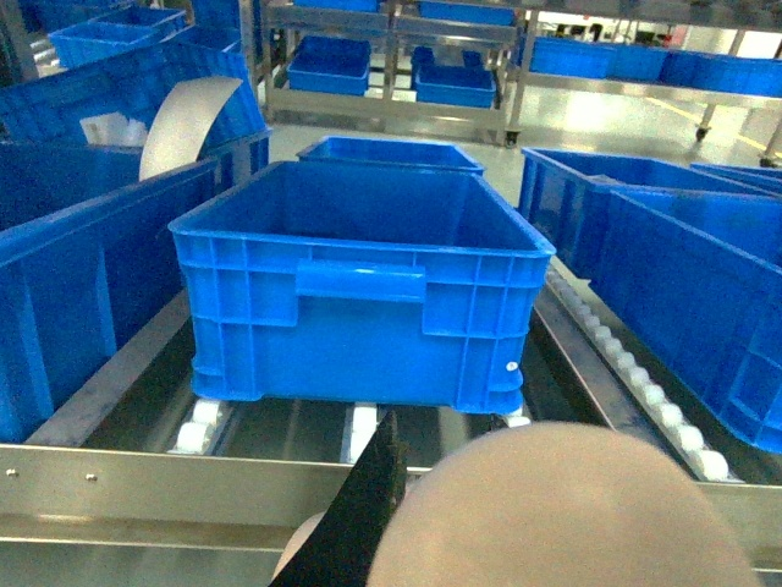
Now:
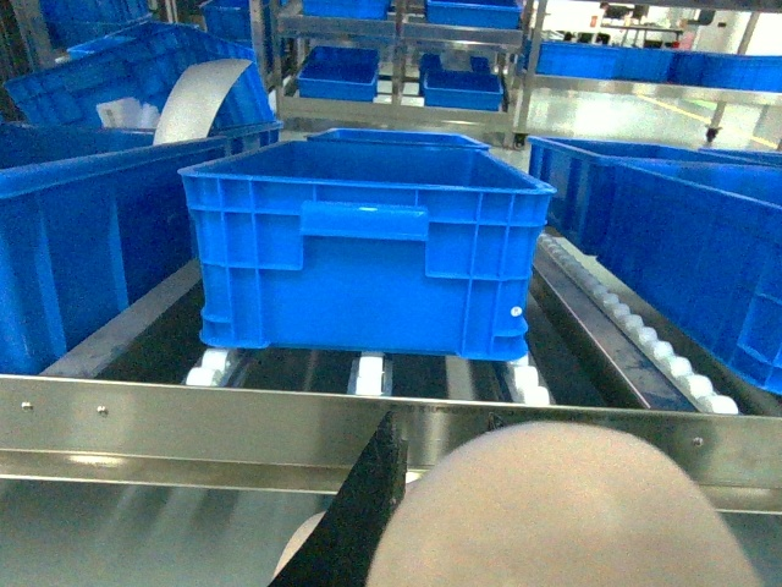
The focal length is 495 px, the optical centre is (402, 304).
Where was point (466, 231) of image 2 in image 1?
[463, 291]
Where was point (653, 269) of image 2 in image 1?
[645, 304]
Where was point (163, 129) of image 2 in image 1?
[150, 154]
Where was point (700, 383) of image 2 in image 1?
[691, 435]
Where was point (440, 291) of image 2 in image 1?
[436, 347]
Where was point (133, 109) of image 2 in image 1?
[119, 124]
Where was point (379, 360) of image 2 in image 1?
[373, 410]
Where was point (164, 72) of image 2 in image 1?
[151, 87]
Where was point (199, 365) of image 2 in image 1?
[191, 418]
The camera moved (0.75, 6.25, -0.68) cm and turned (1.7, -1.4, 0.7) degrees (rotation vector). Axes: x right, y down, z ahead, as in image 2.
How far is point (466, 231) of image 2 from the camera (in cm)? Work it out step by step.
Match in image 1: (463, 291)
Lens distortion: small
Without the rotation = (463, 291) rotated by (-1.7, 1.4, -0.7) degrees = (475, 305)
Parallax in y = 305 − 231 = 74 px
Pixels from centre = 305 − 304 = 1 px
Depth = (focal length × move down − pixels from centre × move ahead) / parallax = (495 × 6.25 − 1 × (-0.68)) / 74 = (3093.75 − (-0.68)) / 74 = 3094.43 / 74 = 41.8 cm
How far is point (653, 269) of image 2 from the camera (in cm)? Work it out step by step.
Match in image 1: (645, 304)
Lens distortion: small
Without the rotation = (645, 304) rotated by (-1.7, 1.4, -0.7) degrees = (660, 316)
Parallax in y = 316 − 269 = 47 px
Pixels from centre = 316 − 304 = 12 px
Depth = (focal length × move down − pixels from centre × move ahead) / parallax = (495 × 6.25 − 12 × (-0.68)) / 47 = (3093.75 − (-8.16)) / 47 = 3101.91 / 47 = 66.0 cm
